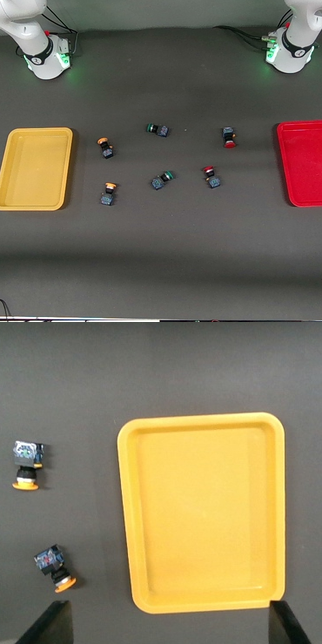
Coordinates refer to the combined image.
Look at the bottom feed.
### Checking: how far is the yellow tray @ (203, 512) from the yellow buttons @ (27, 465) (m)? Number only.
0.301

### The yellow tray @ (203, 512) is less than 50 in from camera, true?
yep

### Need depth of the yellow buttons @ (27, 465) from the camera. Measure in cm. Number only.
56.6

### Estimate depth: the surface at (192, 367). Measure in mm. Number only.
547

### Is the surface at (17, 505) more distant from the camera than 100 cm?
nope

